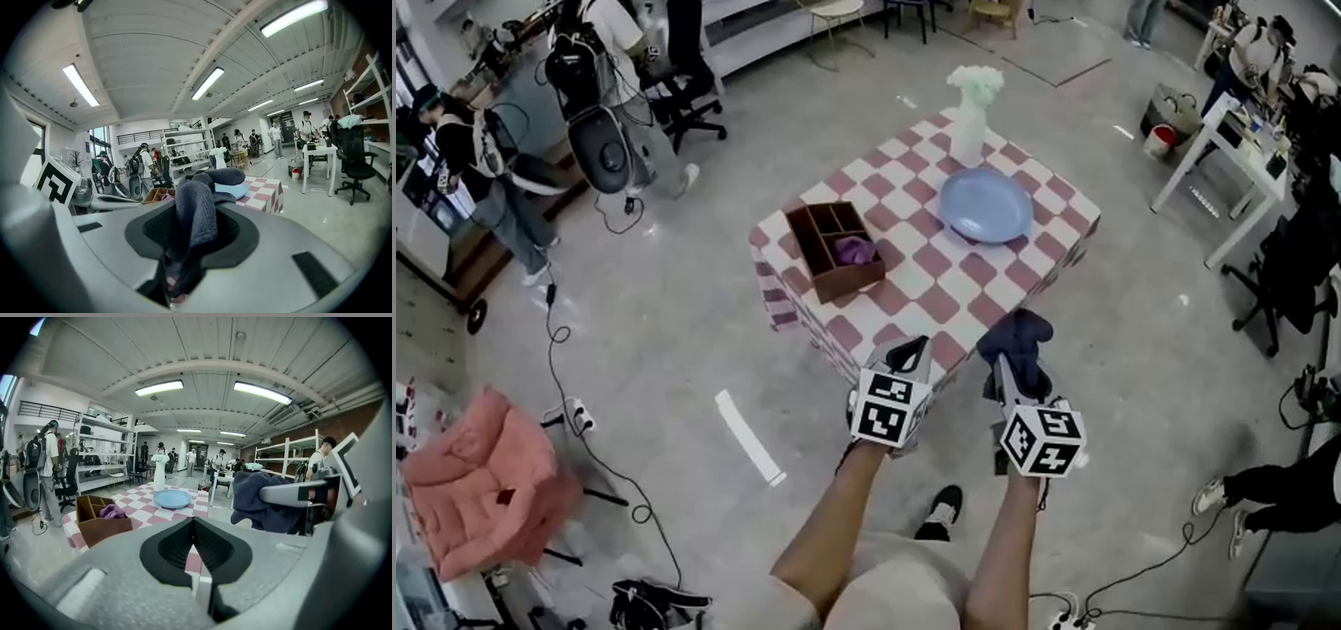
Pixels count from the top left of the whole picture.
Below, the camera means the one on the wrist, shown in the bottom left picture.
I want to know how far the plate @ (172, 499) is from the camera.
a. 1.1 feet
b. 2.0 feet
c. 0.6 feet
b. 2.0 feet
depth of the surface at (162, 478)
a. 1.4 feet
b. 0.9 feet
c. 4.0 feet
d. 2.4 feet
d. 2.4 feet
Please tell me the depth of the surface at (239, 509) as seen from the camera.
0.5 feet
